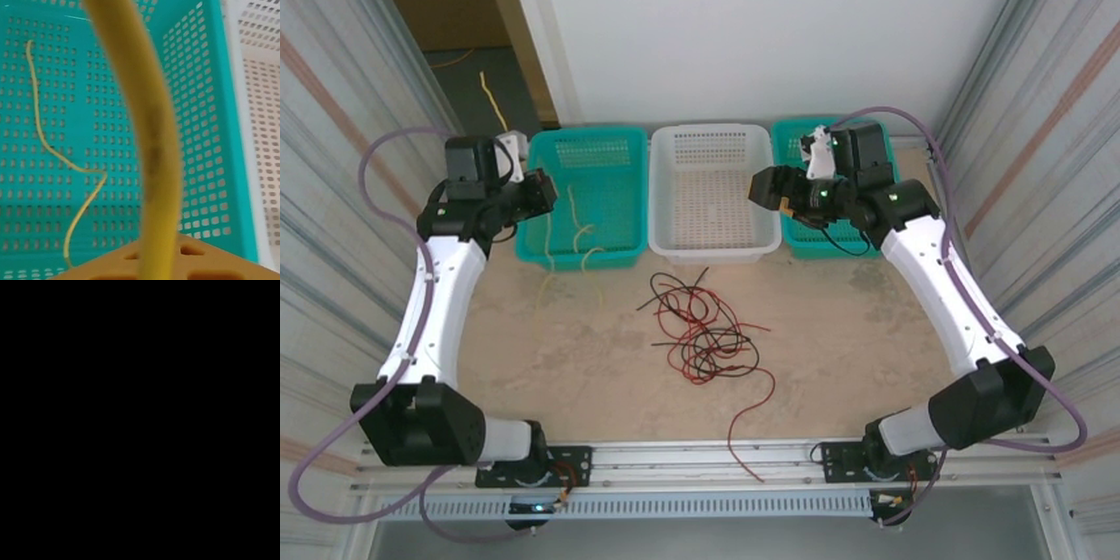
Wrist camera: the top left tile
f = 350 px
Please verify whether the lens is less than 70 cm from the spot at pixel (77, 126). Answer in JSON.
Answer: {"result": true}
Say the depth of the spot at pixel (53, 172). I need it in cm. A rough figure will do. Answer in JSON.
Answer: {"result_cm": 36}
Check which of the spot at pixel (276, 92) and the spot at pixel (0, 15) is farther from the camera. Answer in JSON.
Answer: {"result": "spot at pixel (276, 92)"}
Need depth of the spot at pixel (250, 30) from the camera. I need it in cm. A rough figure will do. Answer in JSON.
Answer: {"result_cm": 46}
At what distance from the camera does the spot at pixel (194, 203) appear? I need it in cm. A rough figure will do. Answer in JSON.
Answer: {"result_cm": 35}
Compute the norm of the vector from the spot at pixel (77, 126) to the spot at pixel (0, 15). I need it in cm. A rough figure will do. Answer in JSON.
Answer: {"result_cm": 15}
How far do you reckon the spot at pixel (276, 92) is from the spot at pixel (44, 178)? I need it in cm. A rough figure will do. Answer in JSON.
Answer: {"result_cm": 33}
